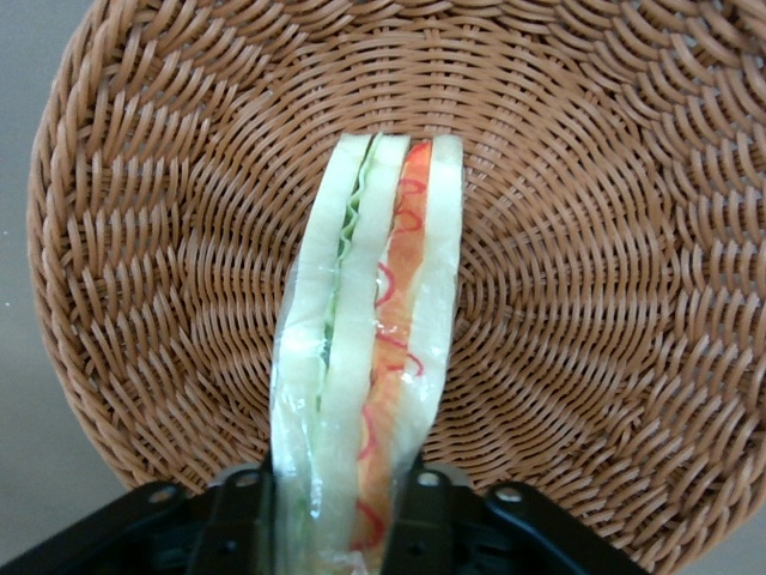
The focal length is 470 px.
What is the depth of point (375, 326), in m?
0.14
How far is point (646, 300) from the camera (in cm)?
19.6
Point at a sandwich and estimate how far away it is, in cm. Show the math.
Position in the image: (370, 349)
Opposite edges: (275, 344), (447, 364)
Apparent span = sqrt((447 - 275)**2 + (364 - 344)**2) = 173 px
Physical span ~ 5.1 cm
Depth = focal length * physical span / apparent span = 470 * 5.1 / 173 = 13.9 cm
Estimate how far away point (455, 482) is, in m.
0.12
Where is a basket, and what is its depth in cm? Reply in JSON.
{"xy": [597, 276], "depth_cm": 19.4}
